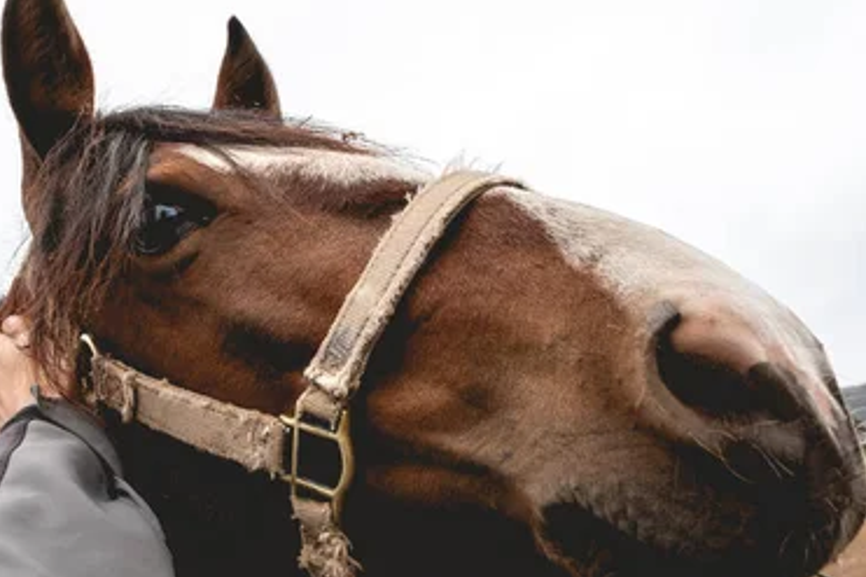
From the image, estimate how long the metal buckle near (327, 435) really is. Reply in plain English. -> The estimate for the length of the metal buckle near (327, 435) is 2.8 in.
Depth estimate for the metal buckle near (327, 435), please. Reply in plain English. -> The metal buckle near (327, 435) lies at roughly 23.2 in from the camera.
